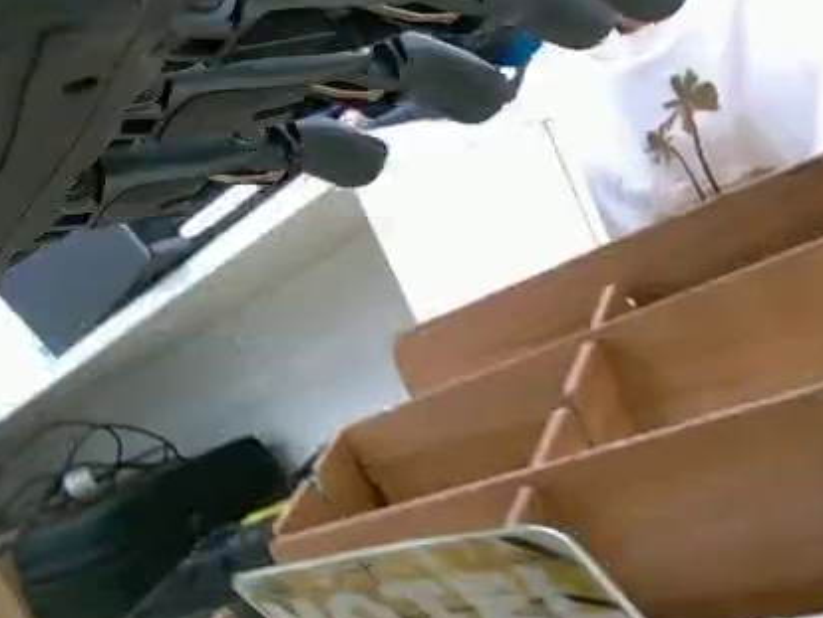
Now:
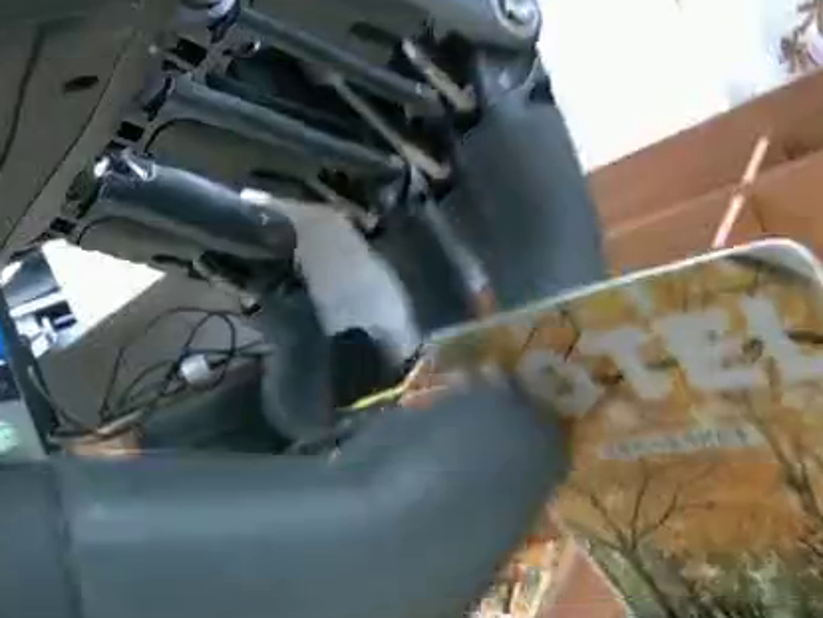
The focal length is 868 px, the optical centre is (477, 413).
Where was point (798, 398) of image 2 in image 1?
out of view
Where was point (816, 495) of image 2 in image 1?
out of view
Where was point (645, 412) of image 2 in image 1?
out of view
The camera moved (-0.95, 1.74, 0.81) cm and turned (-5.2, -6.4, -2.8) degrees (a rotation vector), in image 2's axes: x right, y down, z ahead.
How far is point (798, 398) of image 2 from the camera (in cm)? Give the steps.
Match in image 1: out of view, so can't triangulate
Estimated depth ≈ 8.0 cm
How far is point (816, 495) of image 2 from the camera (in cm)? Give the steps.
Match in image 1: out of view, so can't triangulate
Estimated depth ≈ 8.9 cm
